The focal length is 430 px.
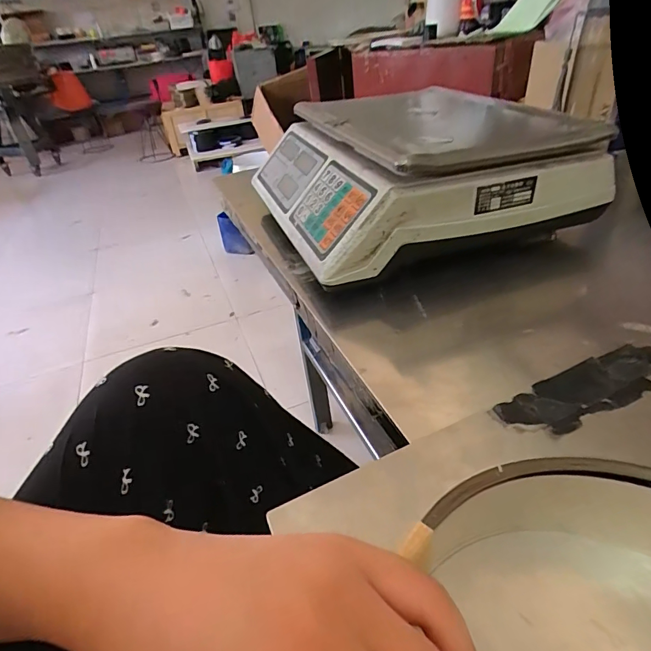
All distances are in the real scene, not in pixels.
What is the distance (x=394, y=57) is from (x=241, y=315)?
107.5 cm

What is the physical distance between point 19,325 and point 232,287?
3.055 feet

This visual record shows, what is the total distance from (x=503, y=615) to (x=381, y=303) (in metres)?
0.282

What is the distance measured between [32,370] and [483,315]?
174.5 centimetres

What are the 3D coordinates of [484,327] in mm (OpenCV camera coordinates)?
(178, 3, 481)

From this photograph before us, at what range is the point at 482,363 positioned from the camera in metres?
0.500

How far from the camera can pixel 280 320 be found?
1.791 m

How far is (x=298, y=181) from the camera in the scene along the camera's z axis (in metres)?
0.515

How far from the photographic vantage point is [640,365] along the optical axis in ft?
0.984

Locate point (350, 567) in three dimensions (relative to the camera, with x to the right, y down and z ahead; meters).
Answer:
(0.009, 0.084, 0.150)

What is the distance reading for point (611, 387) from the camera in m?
0.287

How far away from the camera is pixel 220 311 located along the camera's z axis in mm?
1824

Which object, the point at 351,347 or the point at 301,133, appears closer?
the point at 351,347

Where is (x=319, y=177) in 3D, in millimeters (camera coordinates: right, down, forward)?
(-7, -160, 465)

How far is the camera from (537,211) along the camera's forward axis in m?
0.421

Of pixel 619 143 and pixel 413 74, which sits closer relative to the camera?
pixel 619 143

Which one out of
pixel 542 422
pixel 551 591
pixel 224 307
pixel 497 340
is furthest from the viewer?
pixel 224 307

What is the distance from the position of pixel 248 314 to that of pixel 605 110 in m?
1.393

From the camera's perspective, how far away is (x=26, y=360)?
1.707 metres

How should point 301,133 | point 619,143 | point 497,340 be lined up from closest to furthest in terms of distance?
point 497,340, point 301,133, point 619,143

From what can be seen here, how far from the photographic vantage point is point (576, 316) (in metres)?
0.525

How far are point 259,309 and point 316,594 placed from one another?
1.694 meters

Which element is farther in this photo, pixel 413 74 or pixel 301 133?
pixel 413 74
